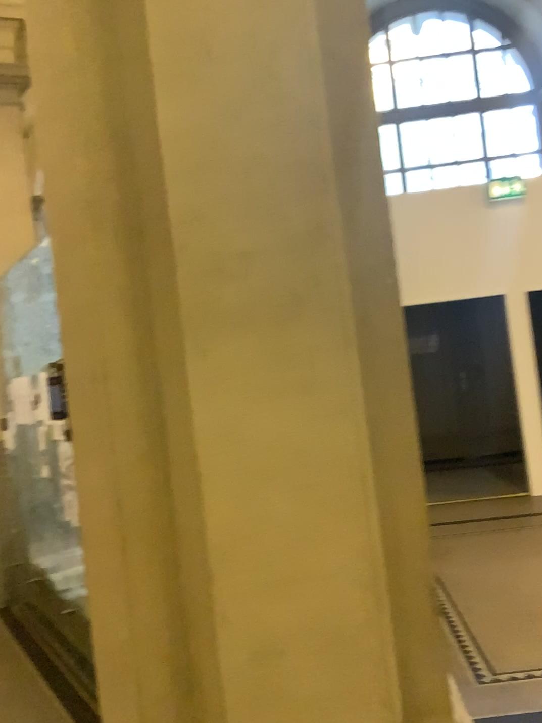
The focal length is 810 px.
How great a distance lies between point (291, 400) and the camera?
262 centimetres

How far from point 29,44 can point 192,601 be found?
210 centimetres

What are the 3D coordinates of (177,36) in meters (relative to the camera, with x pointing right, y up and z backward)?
(-0.30, 1.05, -2.58)

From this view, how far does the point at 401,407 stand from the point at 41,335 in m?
2.21

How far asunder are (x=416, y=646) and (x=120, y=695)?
100 cm

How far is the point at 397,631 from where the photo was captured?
2796mm

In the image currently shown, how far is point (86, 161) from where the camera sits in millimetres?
2645

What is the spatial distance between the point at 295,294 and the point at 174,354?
1.44 ft

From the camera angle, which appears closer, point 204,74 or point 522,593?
point 204,74

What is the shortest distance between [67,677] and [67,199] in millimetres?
2731

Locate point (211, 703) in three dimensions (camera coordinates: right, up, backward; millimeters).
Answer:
(-185, -1068, -2579)

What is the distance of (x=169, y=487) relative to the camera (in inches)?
105

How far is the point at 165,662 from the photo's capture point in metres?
2.64

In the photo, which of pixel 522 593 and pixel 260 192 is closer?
pixel 260 192

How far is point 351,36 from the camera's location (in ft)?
9.45

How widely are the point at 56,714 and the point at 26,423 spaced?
1.58m

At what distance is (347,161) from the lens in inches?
111

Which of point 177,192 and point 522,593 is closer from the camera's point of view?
point 177,192

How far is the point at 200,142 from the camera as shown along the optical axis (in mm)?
2589

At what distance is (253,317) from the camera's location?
2607 millimetres

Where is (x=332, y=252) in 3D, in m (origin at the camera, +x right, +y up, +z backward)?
(0.21, 0.36, -2.69)
